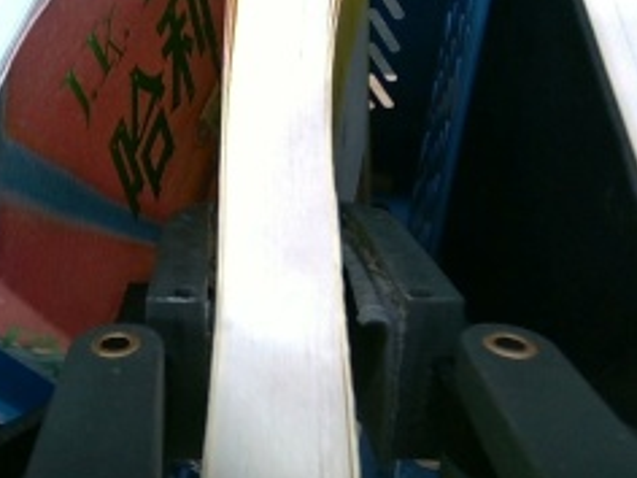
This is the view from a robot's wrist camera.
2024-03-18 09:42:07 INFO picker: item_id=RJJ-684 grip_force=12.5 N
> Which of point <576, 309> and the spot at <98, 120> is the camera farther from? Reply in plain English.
It's point <576, 309>.
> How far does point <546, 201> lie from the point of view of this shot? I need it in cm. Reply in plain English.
Somewhere near 13.3 centimeters.
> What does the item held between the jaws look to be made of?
It looks like it's made of paper, with lots of pages stacked together.
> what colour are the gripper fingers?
Dark grey, nearly black
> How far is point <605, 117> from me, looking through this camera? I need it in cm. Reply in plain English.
Depth: 10.4 centimeters.
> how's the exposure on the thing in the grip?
Overexposed, washed out in places
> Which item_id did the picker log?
The picker logged item_id RJJ-684.
